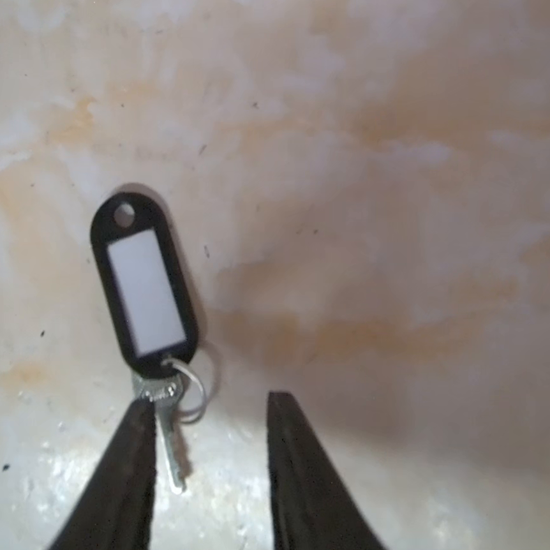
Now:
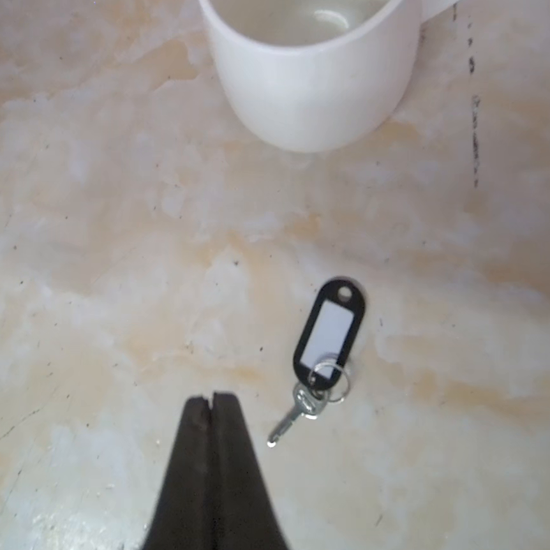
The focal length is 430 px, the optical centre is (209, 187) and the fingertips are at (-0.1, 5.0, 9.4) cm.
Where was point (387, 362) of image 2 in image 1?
[223, 312]
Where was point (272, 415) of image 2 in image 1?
[80, 428]
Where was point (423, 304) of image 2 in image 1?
[266, 207]
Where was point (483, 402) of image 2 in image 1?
[372, 344]
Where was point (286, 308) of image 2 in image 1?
[67, 263]
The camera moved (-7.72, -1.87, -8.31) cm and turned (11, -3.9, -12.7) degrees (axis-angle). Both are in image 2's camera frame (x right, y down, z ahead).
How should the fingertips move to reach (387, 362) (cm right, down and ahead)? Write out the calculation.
Same point in image 1: (223, 312)
Lens distortion: small
Without the rotation = (223, 312) rotated by (-11, 3.9, 12.7) degrees = (215, 411)
Disparity in x = 215 - 387 = -172 px
Pixels from centre = 215 - 209 = 6 px
Depth = (focal length * move right - pixels from centre * move ahead) / disparity = (430 * (-7.72) - 6 * (-8.31)) / (-172) = (-3319.6 - (-49.86)) / (-172) = -3269.74 / (-172) = 19.0 cm
Right of the camera ~ 7.9 cm
Down from the camera ~ 7.2 cm
Offset = (right, down, depth) - fingertips = (7.9, 7.2, 19.0) - (-0.1, 5.0, 9.4) = (8.0, 2.2, 9.6) cm
Would the fingertips close on that exact spot? no
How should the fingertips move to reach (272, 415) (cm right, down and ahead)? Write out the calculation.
Same point in image 1: (80, 428)
Lens distortion: small
Without the rotation = (80, 428) rotated by (-11, 3.9, 12.7) degrees = (32, 505)
Disparity in x = 32 - 272 = -240 px
Pixels from centre = 32 - 209 = -177 px
Depth = (focal length * move right - pixels from centre * move ahead) / disparity = (430 * (-7.72) - (-177) * (-8.31)) / (-240) = (-3319.6 - 1470.87) / (-240) = -4790.47 / (-240) = 20.0 cm
Right of the camera ~ 2.9 cm
Down from the camera ~ 9.9 cm
Offset = (right, down, depth) - fingertips = (2.9, 9.9, 20.0) - (-0.1, 5.0, 9.4) = (3.0, 4.9, 10.6) cm
Would the fingertips close on that exact spot? no
